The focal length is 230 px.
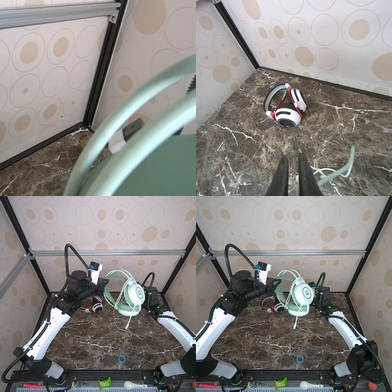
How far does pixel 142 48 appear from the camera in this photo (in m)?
0.770

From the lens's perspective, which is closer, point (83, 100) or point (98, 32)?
point (98, 32)

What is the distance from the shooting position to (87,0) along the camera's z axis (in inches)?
25.93

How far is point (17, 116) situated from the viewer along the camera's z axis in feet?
2.203

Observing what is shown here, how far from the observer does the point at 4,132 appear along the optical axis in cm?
66.3

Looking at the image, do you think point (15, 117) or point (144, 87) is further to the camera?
point (15, 117)

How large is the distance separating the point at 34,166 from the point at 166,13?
573mm

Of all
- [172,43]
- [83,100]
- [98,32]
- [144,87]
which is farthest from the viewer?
[83,100]

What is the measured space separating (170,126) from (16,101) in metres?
0.631

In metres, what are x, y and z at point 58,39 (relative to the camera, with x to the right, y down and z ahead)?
(-0.115, -0.152, 0.650)

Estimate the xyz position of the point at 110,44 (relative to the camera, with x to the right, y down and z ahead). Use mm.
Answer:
(36, -168, 811)

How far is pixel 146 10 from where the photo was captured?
730mm

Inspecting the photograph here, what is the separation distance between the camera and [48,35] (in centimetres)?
61.1

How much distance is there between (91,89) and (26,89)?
31.3 centimetres

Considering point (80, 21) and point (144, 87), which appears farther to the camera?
point (80, 21)

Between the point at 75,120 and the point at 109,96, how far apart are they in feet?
0.548

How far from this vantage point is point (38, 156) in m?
0.735

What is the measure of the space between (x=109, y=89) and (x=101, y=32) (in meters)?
0.203

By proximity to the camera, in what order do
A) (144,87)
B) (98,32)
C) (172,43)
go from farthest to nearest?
(98,32), (172,43), (144,87)

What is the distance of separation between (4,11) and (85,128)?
56.0 centimetres

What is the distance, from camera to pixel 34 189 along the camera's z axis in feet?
2.098

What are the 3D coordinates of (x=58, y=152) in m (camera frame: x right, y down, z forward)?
(-0.137, 0.173, 0.775)

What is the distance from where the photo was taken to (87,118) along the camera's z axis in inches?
37.99
